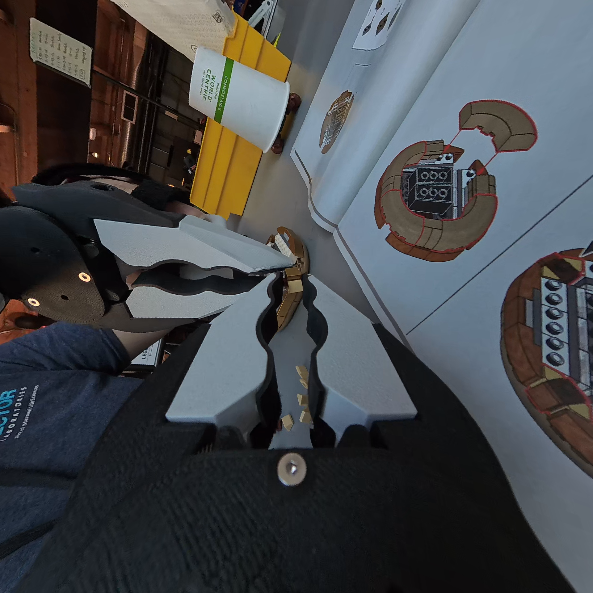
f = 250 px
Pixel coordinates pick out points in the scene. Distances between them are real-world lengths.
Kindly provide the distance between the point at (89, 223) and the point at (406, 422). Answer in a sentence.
The estimated distance from the point at (406, 422) to the point at (89, 223) is 0.16 m.

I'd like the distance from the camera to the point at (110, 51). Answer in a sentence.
Judging by eye, the point at (110, 51) is 4.58 m from the camera.

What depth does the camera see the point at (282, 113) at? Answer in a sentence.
Measured from the camera, the point at (282, 113) is 0.32 m away.

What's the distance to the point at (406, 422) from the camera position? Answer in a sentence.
The estimated depth of the point at (406, 422) from the camera is 0.06 m.

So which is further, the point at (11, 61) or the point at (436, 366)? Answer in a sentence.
Of the point at (11, 61) and the point at (436, 366), the more remote from the camera is the point at (11, 61).

